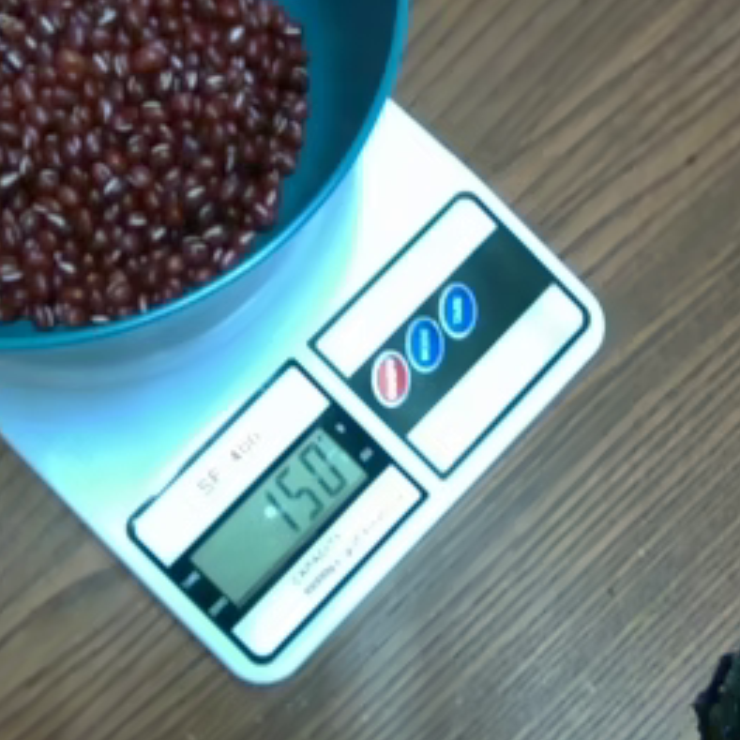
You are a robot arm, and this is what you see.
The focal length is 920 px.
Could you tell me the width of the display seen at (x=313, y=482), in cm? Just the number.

2.1

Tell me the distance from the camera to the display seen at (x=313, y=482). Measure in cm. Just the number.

25.9

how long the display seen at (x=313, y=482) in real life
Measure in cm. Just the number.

5.1

